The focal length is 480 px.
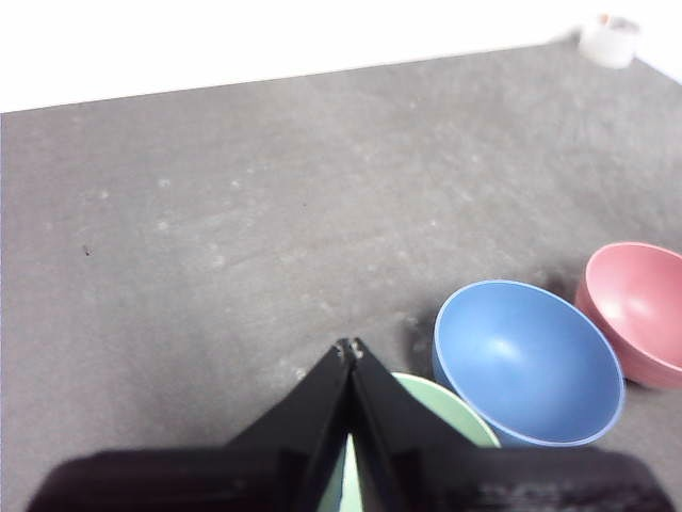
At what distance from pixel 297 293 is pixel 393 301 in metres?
0.101

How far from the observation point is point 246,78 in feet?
2.565

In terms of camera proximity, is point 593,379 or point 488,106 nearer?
point 593,379

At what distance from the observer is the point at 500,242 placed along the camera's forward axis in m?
0.587

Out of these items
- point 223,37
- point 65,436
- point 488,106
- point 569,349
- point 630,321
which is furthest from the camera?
point 488,106

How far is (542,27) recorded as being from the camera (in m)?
0.995

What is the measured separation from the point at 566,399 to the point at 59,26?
2.353 ft

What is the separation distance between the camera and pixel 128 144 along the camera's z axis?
2.109 feet

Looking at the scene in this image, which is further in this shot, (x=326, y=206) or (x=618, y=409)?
(x=326, y=206)

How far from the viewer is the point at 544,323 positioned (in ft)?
1.470

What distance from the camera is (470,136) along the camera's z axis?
74.6 cm

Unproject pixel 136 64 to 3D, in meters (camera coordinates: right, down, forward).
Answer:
(-0.301, -0.272, 0.689)

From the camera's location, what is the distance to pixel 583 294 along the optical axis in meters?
0.455

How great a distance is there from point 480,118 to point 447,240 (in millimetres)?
300

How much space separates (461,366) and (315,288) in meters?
0.167

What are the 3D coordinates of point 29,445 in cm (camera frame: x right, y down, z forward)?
(-24.6, 14.5, 37.2)

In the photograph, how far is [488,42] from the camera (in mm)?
957

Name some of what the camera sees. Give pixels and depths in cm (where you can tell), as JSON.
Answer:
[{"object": "red bowl", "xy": [636, 309], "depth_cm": 52.0}, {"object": "green bowl", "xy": [442, 409]}, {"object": "blue bowl", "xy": [529, 363], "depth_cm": 45.0}]
